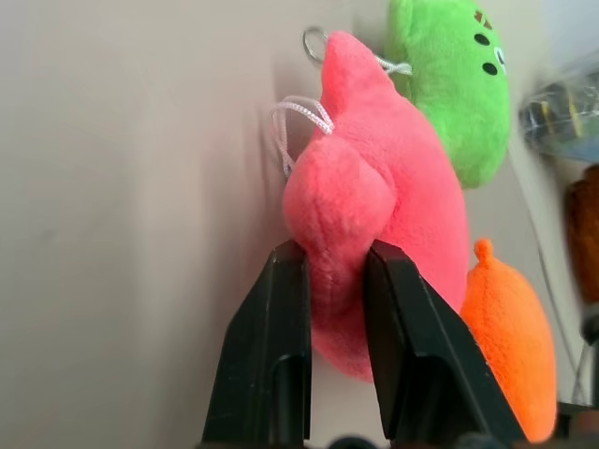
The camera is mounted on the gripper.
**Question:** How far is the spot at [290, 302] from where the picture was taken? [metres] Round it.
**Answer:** About 0.07 metres.

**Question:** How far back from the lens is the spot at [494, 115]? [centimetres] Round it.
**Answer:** About 16 centimetres.

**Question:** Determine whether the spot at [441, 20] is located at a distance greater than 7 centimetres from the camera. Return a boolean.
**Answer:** True

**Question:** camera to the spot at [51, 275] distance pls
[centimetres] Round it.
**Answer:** About 8 centimetres.

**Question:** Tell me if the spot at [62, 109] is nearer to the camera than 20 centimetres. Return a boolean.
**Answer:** True

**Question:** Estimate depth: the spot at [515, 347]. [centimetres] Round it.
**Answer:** About 15 centimetres.

